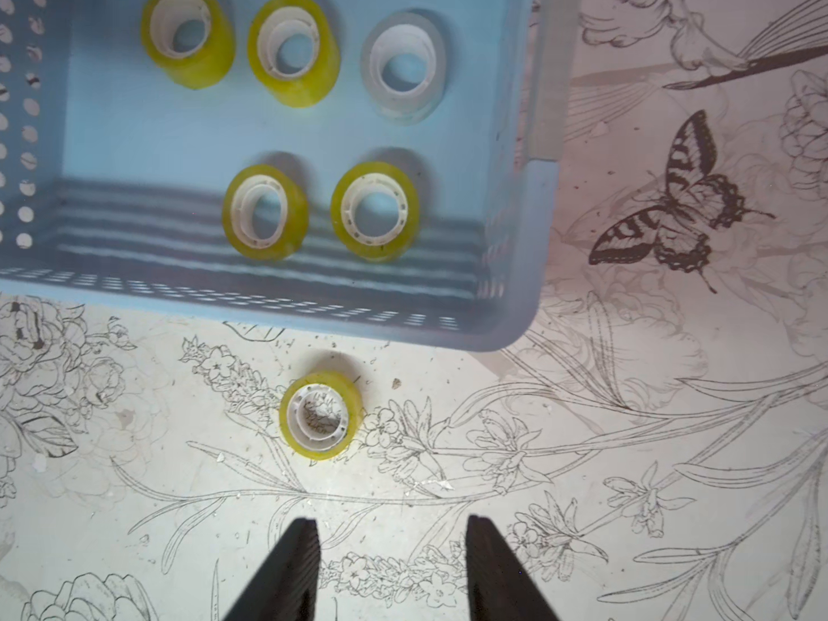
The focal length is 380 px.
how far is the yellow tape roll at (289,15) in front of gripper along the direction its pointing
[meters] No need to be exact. approx. 0.20 meters
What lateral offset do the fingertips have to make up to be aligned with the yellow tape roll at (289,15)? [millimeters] left by 59 millimeters
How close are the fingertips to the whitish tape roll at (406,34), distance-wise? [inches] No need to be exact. approx. 9 inches
